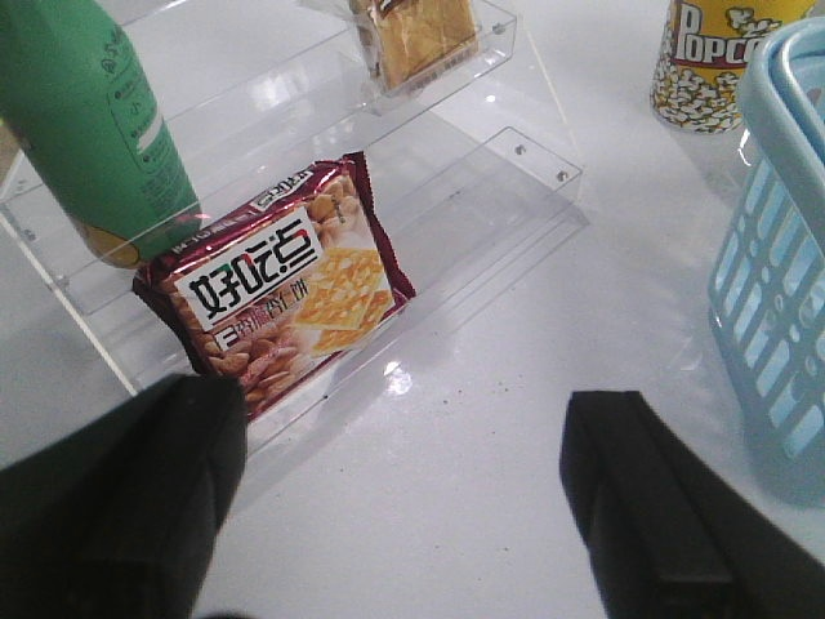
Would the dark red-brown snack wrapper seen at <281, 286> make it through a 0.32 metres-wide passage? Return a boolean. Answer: True
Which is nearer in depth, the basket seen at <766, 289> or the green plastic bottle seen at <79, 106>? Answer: green plastic bottle
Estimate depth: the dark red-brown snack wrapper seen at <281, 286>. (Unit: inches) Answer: 14.1
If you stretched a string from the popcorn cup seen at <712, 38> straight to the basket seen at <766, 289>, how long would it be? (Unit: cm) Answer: 23.4
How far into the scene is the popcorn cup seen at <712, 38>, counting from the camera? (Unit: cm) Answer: 48.4
